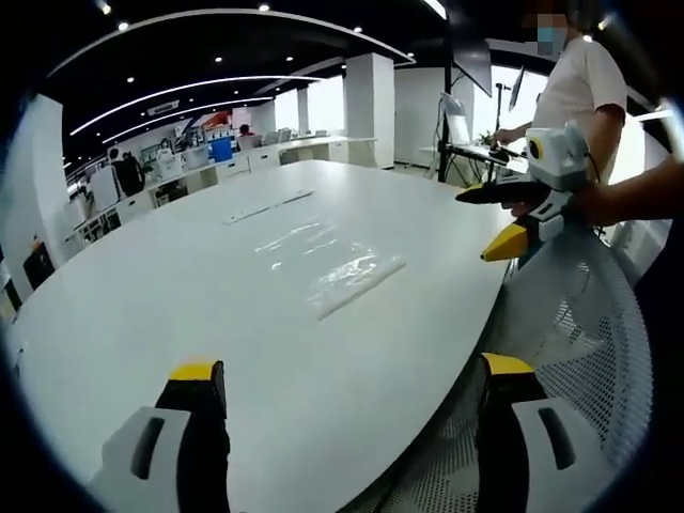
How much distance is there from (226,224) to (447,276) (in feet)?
1.705

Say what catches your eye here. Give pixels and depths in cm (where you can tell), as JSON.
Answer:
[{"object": "zip bag", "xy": [333, 267], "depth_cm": 35.9}, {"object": "mesh chair", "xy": [584, 321]}, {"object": "table", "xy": [191, 299], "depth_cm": 29.0}]

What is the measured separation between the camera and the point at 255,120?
19.202ft

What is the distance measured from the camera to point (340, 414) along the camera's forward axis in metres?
0.168

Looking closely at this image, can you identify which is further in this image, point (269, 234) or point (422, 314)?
point (269, 234)

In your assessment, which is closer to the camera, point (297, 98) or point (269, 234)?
point (269, 234)

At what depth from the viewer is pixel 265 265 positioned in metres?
0.365

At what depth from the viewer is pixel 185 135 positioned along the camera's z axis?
3.921 m

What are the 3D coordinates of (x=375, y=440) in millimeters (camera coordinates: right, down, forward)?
(22, 151, 144)

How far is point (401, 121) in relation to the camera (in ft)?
14.138

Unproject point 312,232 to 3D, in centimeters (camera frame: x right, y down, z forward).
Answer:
(-7.6, -5.7, 46.3)

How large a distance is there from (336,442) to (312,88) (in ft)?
22.693

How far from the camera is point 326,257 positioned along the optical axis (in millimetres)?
386

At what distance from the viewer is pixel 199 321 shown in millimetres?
256

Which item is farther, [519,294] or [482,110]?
[482,110]

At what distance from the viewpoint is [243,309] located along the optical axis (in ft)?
0.916

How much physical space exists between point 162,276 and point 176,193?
4446 mm

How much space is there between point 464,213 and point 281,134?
4523 mm
